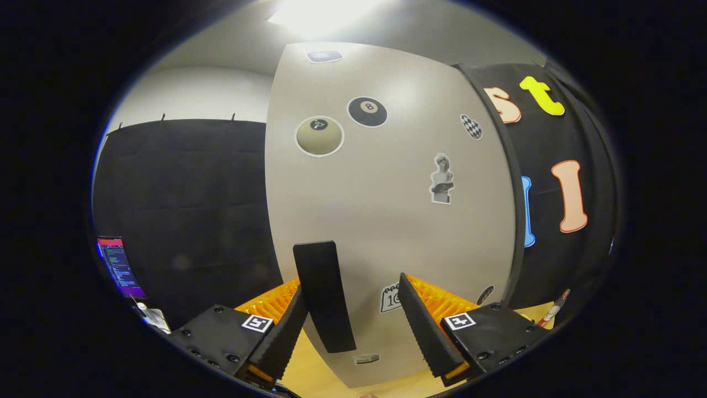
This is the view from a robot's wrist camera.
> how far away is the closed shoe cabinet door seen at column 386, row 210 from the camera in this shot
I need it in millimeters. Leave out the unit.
160
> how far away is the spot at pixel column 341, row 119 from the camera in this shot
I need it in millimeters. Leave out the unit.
151
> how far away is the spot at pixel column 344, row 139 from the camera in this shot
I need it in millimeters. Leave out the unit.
151
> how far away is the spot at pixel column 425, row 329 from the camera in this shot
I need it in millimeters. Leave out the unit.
71
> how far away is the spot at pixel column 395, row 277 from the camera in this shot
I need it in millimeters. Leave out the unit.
160
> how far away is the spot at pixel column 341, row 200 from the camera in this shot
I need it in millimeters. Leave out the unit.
146
